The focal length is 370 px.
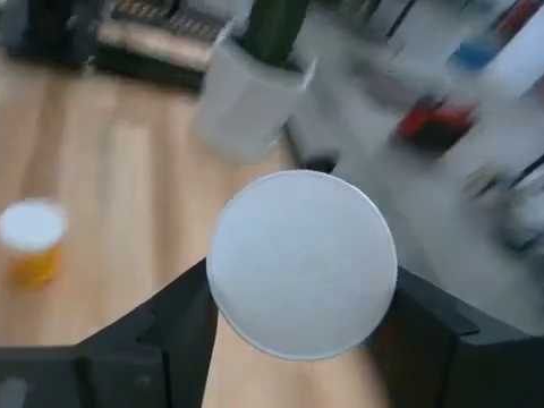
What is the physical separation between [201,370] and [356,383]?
34.2 centimetres

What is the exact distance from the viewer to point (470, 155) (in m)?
3.451

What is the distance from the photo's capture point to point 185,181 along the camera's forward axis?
0.468 metres

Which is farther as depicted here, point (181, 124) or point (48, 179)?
point (181, 124)

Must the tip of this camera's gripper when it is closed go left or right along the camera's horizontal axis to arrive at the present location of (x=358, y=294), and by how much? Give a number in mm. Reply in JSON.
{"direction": "right", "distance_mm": 17}

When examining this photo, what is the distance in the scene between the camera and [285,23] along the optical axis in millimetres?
442

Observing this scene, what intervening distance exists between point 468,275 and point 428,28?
3.594 m

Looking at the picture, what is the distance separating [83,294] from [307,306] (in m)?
0.298

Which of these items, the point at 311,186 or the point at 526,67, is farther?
the point at 526,67

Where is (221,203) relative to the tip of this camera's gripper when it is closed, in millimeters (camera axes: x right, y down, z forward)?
(-69, -19, 361)

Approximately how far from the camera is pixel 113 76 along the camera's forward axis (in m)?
0.546

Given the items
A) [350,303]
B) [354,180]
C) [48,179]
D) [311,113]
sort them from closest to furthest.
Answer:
[350,303], [48,179], [354,180], [311,113]

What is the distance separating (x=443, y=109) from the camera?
2873 millimetres

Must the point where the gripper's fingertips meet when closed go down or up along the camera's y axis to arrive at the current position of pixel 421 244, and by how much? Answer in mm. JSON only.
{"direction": "down", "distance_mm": 217}

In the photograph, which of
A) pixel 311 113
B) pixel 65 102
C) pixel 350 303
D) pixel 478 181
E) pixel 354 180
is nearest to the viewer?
pixel 350 303

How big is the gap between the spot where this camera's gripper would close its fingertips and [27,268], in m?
0.272

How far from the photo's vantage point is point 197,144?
1.729 feet

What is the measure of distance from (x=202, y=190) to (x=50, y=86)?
0.253 meters

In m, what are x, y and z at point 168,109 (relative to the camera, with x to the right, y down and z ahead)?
(-0.161, -0.146, 0.554)

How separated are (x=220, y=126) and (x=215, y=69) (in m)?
0.077

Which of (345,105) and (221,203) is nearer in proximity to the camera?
(221,203)

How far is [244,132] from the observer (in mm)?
512

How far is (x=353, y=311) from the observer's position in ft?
0.284

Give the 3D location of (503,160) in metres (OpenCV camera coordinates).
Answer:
(2.214, -0.418, 3.646)

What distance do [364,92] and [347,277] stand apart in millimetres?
3620

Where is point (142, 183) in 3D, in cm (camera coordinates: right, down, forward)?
(-15.8, -2.5, 43.5)

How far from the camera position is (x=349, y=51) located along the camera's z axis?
403.7cm
